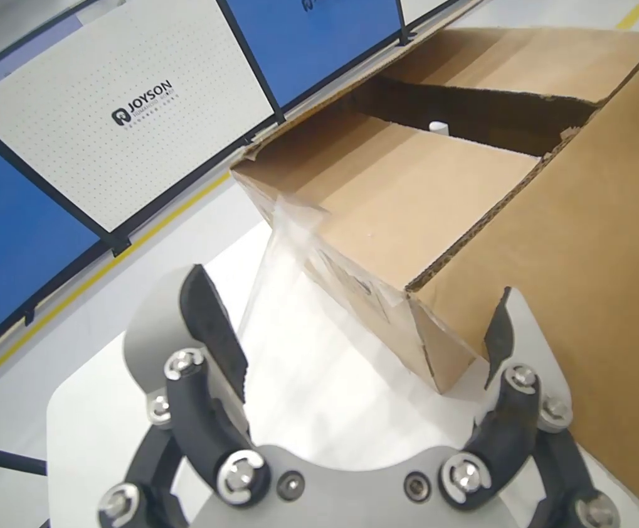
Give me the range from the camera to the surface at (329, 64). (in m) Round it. 2.39 m
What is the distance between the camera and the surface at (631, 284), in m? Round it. 0.11 m
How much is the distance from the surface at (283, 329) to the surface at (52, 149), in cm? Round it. 214 cm
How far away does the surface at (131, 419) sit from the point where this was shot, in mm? 373 mm
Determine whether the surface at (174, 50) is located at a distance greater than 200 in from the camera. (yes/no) no
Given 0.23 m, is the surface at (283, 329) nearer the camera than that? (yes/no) no
